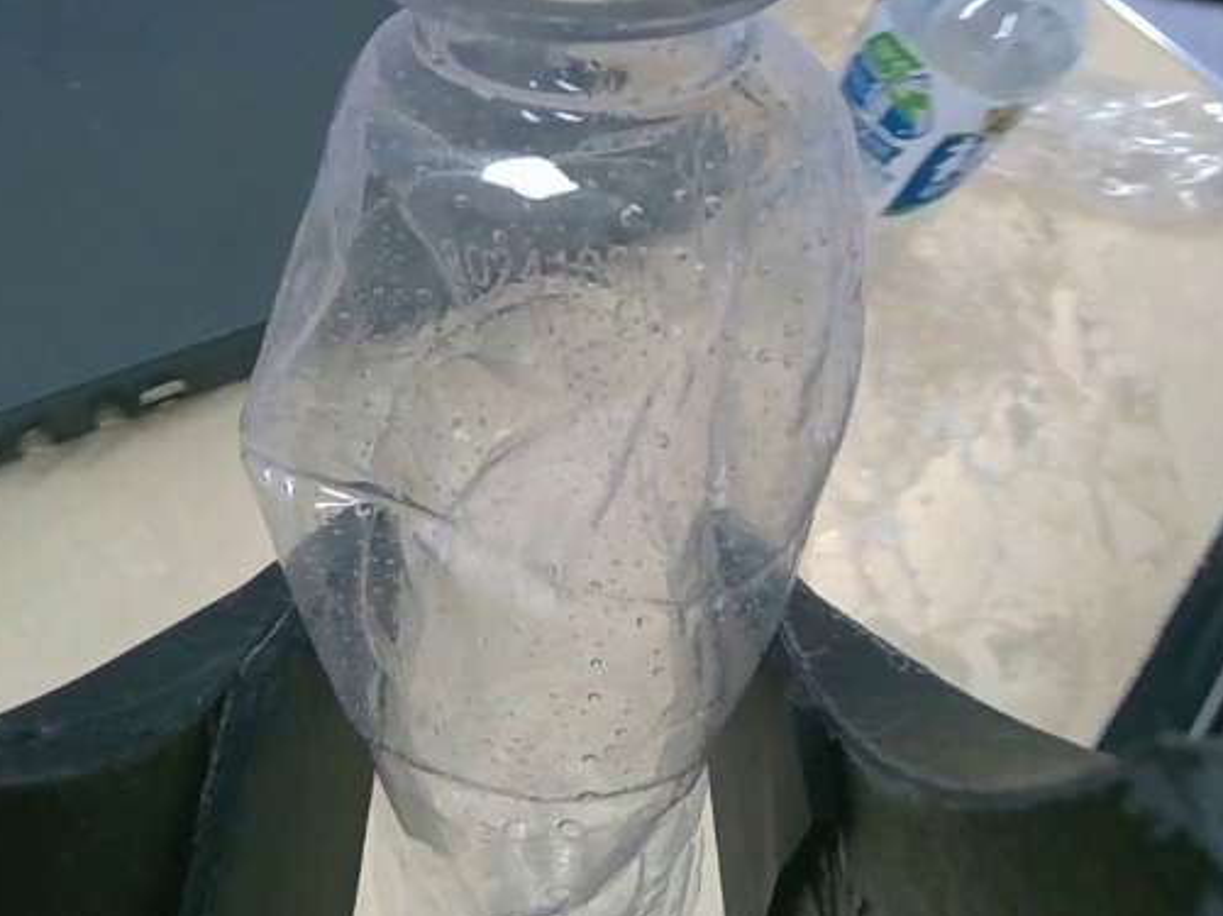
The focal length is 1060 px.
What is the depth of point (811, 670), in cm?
8.7
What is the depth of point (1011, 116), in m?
0.36
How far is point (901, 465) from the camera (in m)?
0.45
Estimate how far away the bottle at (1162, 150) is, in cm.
51.8
